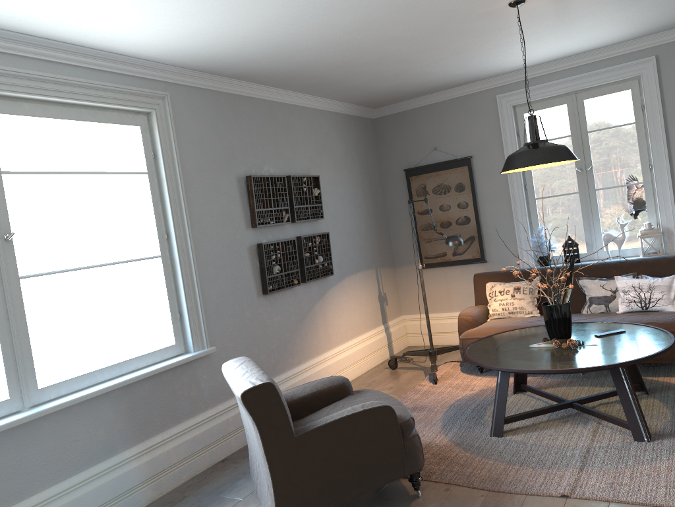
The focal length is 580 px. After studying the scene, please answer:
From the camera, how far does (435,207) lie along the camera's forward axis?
642 cm

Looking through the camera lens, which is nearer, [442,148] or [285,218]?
[285,218]

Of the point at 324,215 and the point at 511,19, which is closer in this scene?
the point at 511,19

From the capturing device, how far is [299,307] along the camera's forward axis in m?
5.11

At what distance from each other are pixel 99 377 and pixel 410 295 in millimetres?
4002

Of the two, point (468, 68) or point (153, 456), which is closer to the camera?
point (153, 456)

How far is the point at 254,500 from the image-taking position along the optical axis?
3.34 m

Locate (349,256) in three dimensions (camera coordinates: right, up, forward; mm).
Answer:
(124, -69, 5936)

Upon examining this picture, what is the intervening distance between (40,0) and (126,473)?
101 inches

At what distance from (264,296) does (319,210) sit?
1126 millimetres

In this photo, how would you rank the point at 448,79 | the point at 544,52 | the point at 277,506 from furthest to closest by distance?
the point at 448,79 → the point at 544,52 → the point at 277,506

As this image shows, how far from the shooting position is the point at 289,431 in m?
2.81

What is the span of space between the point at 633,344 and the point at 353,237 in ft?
9.98

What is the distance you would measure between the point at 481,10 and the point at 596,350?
2.30 meters

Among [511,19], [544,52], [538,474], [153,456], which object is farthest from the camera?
[544,52]

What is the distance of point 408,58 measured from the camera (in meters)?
4.74

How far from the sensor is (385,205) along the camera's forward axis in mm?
6767

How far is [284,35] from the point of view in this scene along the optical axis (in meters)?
3.77

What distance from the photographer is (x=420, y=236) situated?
654 cm

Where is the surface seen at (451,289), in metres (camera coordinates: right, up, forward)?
(1.26, -0.44, 6.47)

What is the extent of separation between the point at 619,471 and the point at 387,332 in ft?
11.5

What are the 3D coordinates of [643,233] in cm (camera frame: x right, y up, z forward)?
(276, 15, 528)

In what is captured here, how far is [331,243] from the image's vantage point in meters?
5.68
